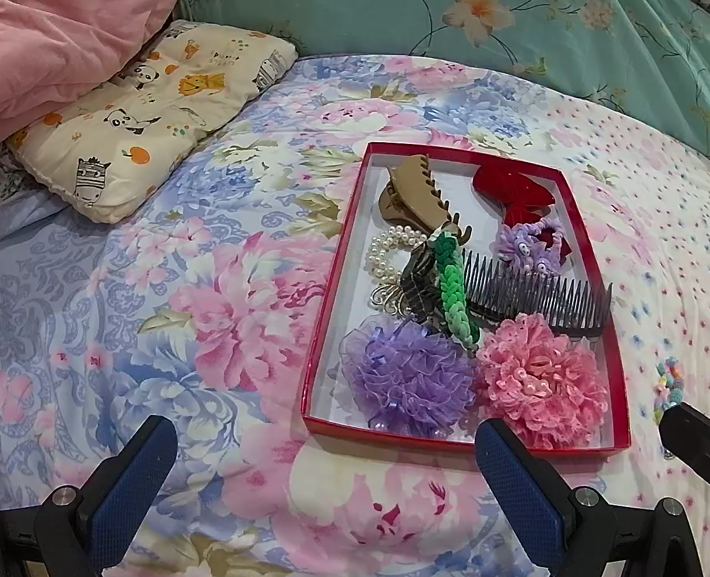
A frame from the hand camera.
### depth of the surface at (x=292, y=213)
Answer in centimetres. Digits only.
31.7

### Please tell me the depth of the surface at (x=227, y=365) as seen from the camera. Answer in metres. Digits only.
0.229

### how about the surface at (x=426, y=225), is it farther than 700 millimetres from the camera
no

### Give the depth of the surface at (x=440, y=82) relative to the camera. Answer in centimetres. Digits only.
45.8

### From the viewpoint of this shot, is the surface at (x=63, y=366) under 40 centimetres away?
yes

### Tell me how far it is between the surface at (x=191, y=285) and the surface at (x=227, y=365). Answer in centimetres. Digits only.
8.5

